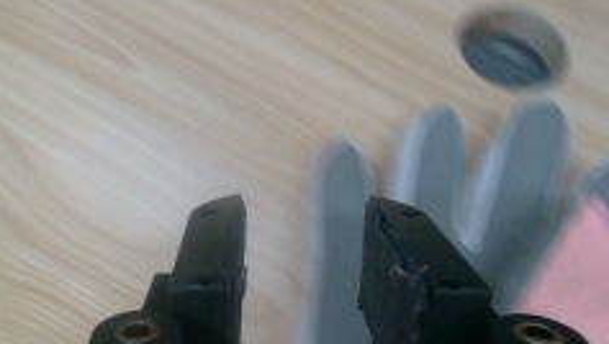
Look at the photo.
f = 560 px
Between the surface at (522, 39) and the surface at (191, 132), the nearer to the camera turns out to be the surface at (191, 132).
In camera coordinates, the surface at (217, 168) has a depth of 0.228 m.
Looking at the surface at (240, 163) and the surface at (397, 1), the one further back is the surface at (397, 1).
The camera is separated from the surface at (337, 173) by 0.207 m.
Seen from the camera, the surface at (335, 50) lies at a depth of 0.263 m.
The direct distance between the surface at (191, 132) and the surface at (240, 163) works out to 0.025 m.
Taking depth into account, the surface at (217, 168) and the surface at (522, 39) are 0.156 m apart.
